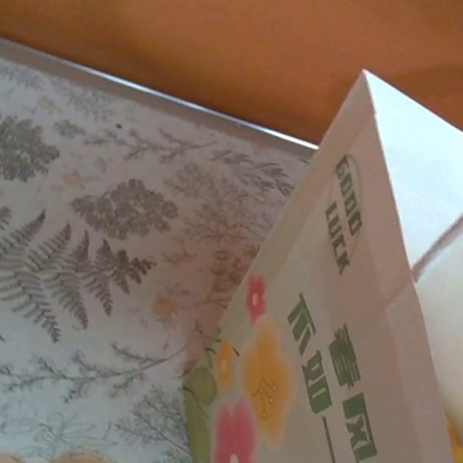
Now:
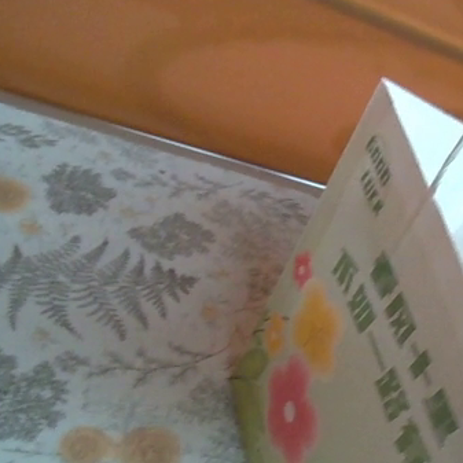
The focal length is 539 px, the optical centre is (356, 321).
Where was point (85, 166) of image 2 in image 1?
[23, 117]
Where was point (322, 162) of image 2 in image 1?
[314, 118]
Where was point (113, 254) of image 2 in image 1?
[50, 232]
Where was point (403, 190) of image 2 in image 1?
[376, 254]
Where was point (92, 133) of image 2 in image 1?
[34, 74]
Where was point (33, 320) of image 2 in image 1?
out of view
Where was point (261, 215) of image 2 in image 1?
[236, 183]
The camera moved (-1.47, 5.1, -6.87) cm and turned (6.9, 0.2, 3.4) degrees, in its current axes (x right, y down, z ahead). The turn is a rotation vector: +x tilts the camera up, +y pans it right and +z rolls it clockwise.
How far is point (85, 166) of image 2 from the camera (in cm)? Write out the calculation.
In image 1: (23, 117)
Lens distortion: too large to triangulate
Estimated depth: about 48.1 cm
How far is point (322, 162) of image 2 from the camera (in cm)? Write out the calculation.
In image 1: (314, 118)
Lens distortion: small
Corrected for the turn = (314, 118) rotated by (-6.9, -0.2, -3.4) degrees = (304, 192)
Shift in y = 192 - 162 = 30 px
Pixels from centre = 192 - 321 = -129 px
Depth = (focal length * move down - pixels from centre * move ahead) / shift = (539 * 5.1 - (-129) * (-6.87)) / 30 = (2748.9 - 886.23) / 30 = 1862.67 / 30 = 62.1 cm
